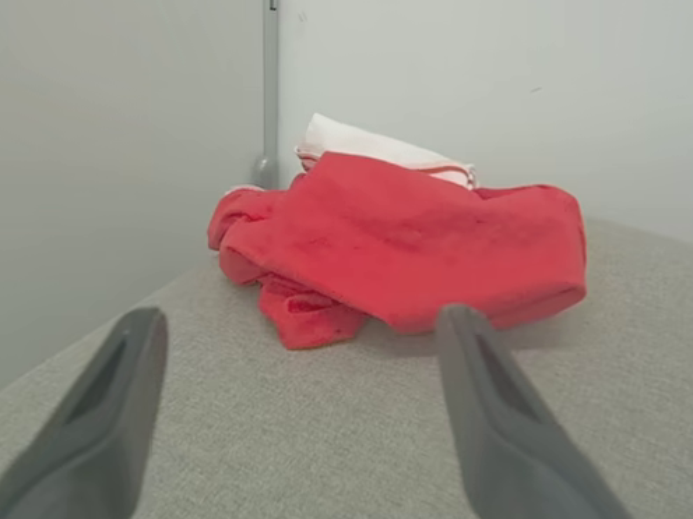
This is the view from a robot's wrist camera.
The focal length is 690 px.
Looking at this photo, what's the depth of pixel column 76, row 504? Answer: around 0.074 metres
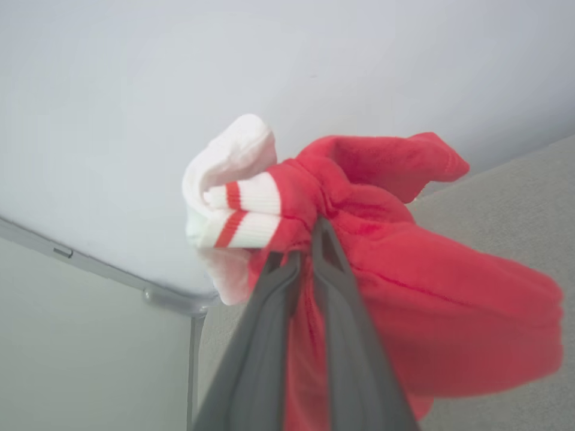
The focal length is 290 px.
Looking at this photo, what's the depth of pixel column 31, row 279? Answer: around 0.532 metres
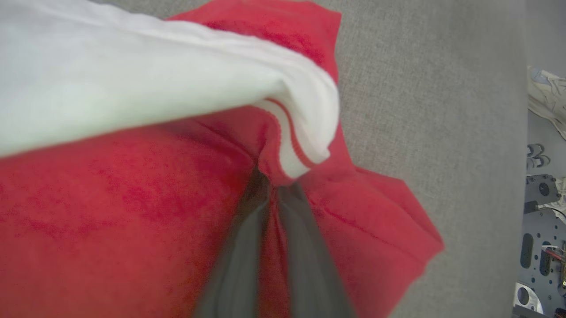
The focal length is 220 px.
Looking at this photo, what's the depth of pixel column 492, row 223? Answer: around 0.135 metres
